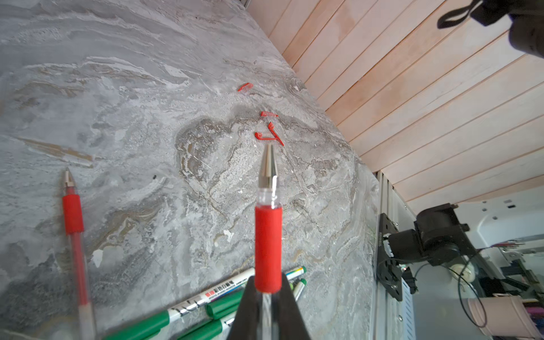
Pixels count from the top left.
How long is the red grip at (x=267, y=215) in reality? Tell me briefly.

Lengthwise, the red grip at (x=267, y=215) comes in at around 1.2 inches.

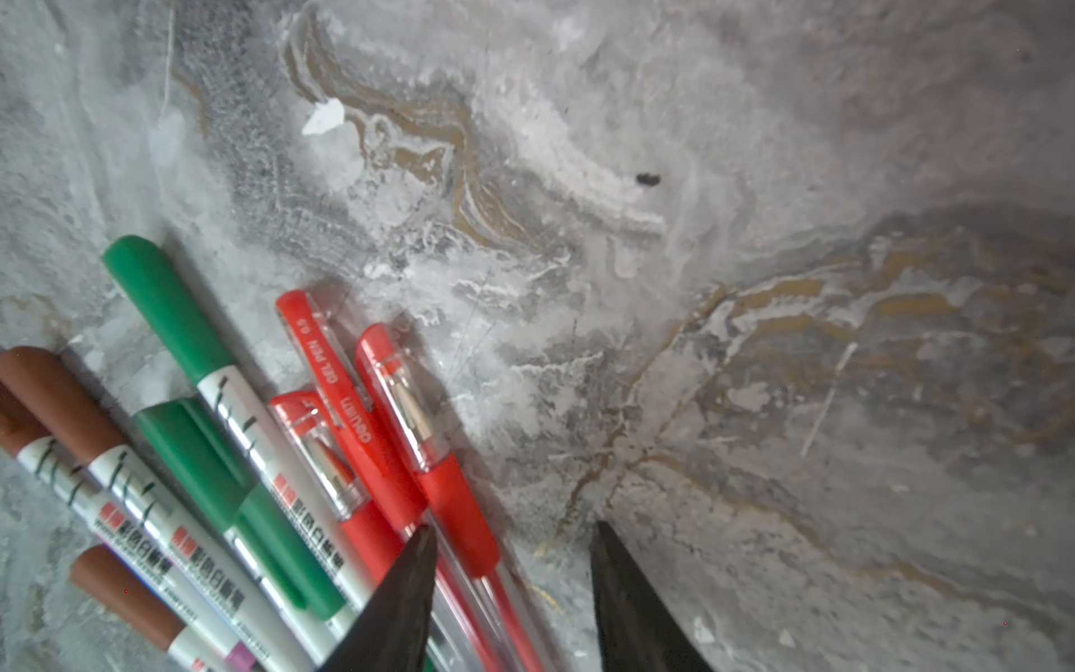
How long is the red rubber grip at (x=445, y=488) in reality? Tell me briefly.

Lengthwise, the red rubber grip at (x=445, y=488) comes in at around 1.2 inches.

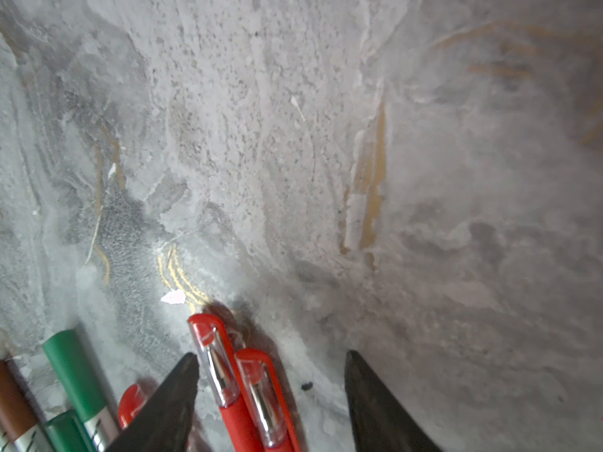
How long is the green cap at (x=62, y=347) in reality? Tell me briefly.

Lengthwise, the green cap at (x=62, y=347) comes in at around 1.7 inches.

